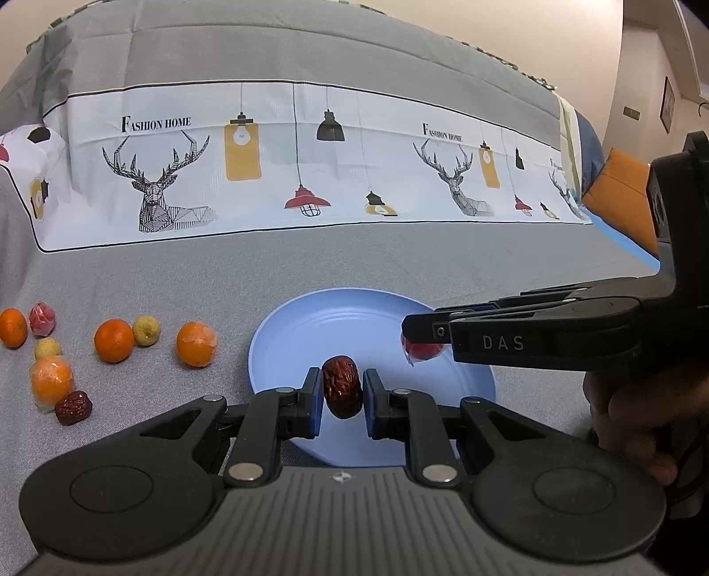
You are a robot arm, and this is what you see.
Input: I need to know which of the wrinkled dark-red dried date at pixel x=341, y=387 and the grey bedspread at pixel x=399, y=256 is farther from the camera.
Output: The grey bedspread.
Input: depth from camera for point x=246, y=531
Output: ~4.3cm.
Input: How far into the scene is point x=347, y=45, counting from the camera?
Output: ~54.2cm.
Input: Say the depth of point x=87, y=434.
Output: ~16.5cm.
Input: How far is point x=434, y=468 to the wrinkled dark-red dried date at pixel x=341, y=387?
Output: ~8.0cm.
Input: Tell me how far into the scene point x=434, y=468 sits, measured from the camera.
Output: ~6.1cm.
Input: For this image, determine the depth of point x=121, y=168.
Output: ~42.5cm.
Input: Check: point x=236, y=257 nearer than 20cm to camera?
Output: No.
